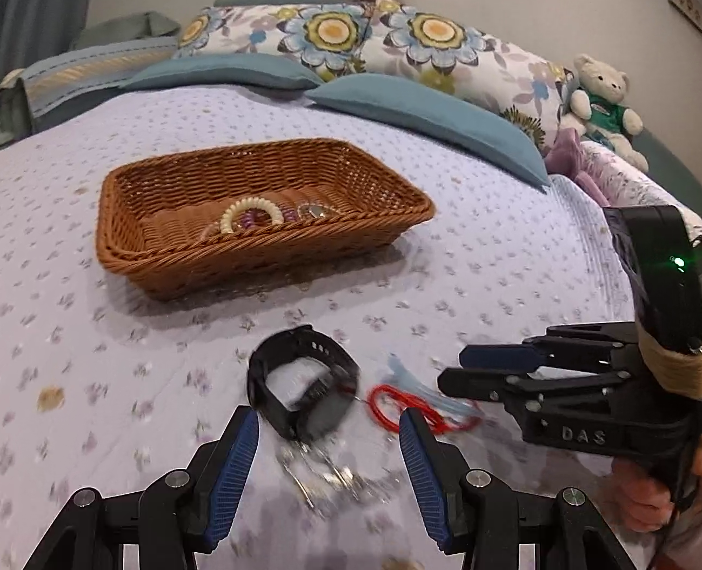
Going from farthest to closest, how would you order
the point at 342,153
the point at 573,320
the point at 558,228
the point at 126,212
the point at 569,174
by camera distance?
the point at 569,174 > the point at 558,228 > the point at 342,153 > the point at 573,320 > the point at 126,212

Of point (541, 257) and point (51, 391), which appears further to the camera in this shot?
point (541, 257)

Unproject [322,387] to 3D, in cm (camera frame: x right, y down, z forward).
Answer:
(-1.4, 5.0, 15.6)

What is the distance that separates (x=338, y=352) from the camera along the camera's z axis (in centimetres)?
19.9

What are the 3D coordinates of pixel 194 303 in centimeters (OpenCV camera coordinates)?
(-11.7, 1.2, 23.1)

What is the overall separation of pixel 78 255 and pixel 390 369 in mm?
304

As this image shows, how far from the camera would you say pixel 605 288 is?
0.459 m

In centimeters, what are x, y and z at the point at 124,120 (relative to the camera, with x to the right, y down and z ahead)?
(-52.1, -41.4, 58.7)

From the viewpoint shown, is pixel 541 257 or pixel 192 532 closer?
pixel 192 532

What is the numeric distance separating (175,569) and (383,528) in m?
0.131

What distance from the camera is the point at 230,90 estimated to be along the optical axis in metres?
0.753

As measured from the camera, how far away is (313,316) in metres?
0.252

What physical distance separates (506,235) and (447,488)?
0.458m

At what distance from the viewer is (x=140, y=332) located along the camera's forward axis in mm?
195

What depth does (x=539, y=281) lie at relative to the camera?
0.372 m

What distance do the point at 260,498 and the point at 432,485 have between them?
0.345ft

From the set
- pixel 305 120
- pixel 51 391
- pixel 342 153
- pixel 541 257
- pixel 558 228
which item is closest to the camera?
pixel 51 391

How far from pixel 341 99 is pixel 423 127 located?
0.210 m

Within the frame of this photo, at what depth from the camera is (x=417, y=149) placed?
2.210ft

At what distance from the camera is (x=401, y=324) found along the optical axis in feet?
0.867

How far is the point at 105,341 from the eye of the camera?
0.181 m

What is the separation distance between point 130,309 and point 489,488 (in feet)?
0.808

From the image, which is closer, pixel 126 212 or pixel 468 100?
pixel 126 212
